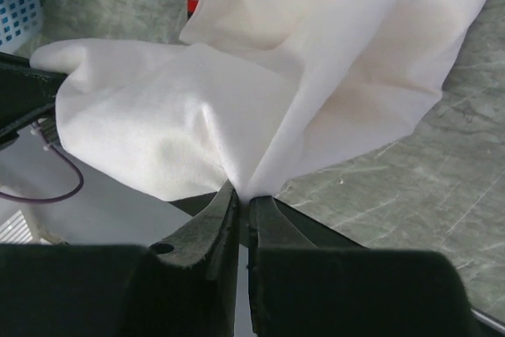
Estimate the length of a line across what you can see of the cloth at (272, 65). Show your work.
True size: about 27.9 cm
Opposite edges: (32, 65), (451, 65)
Size in the image = 451 - 32 = 419 px
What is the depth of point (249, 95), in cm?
15.9
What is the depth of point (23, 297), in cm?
3.1
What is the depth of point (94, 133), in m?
0.188
